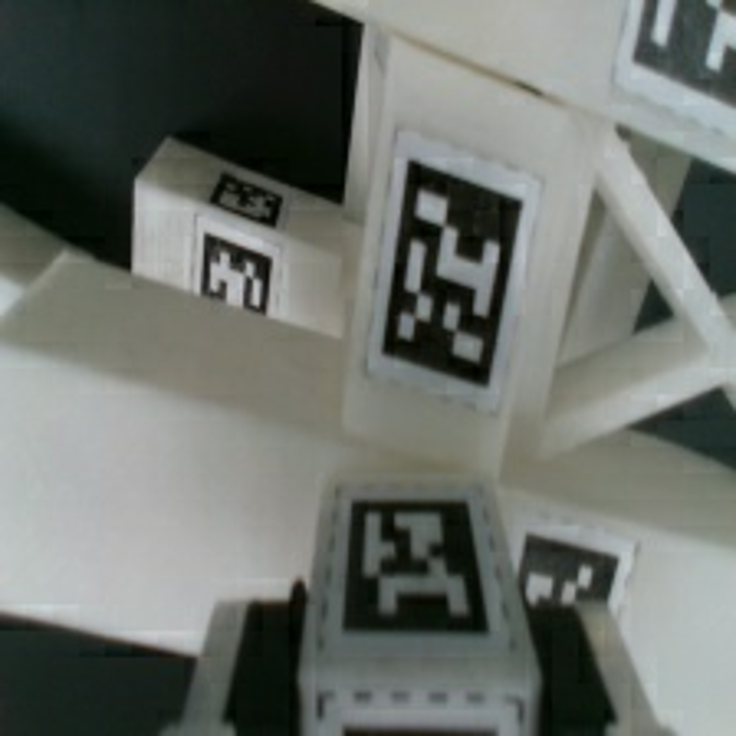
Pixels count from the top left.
Along the camera's viewing axis, the surface at (455, 655) is 6 cm out.
The surface at (685, 668) appears at a camera distance of 12 cm.
Seen from the camera, the surface at (579, 583) lies at a depth of 11 cm.
The z-distance from the camera to the surface at (103, 310) is 10 cm.
Relative to the camera, the surface at (198, 44) sits at a depth of 18 cm.
From the lens, the surface at (399, 593) is about 7 cm away.
The scene depth at the surface at (409, 60) is 9 cm.
